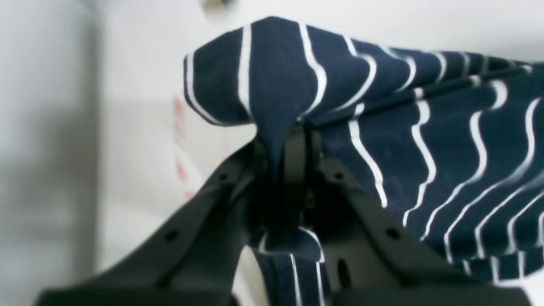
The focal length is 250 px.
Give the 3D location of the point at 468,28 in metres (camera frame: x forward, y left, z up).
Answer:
(0.318, -0.264, 0.167)

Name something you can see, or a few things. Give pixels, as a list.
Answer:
- shirt [446,135]

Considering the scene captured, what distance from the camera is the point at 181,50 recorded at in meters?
0.476

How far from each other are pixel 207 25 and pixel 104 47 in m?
0.252

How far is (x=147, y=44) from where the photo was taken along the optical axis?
1.664 feet

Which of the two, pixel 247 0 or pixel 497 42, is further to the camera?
pixel 247 0

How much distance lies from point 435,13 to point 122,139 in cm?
54.7

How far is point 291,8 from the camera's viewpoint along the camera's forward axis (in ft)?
1.371

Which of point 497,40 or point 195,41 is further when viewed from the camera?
point 195,41

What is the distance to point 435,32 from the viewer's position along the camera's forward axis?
33.2cm

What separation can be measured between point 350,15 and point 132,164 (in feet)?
1.429

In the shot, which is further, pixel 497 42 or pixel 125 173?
pixel 125 173

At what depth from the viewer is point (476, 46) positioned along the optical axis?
0.310 metres

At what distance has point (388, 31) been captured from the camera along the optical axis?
35.4 centimetres

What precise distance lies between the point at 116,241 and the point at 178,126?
8.44 inches

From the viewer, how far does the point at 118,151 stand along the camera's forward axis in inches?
18.31

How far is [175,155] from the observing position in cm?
42.4

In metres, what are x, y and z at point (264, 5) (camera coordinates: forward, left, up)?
(0.437, 0.012, 0.259)
